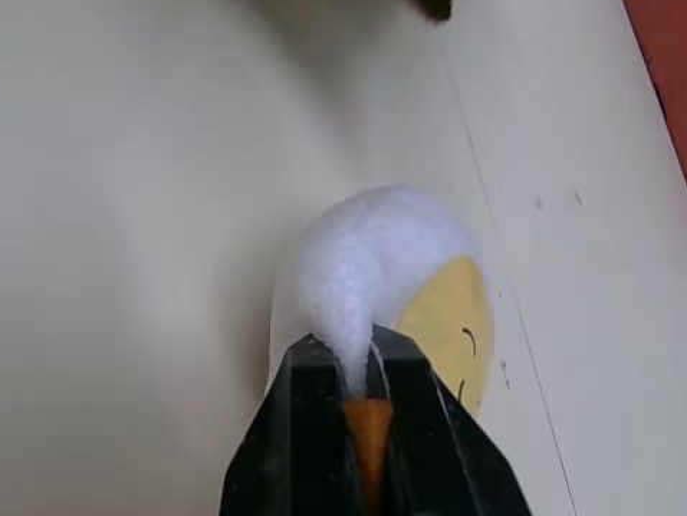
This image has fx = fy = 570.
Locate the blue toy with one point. I can't answer that: there isn't a blue toy in the photo.
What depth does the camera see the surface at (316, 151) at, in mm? about 183 mm
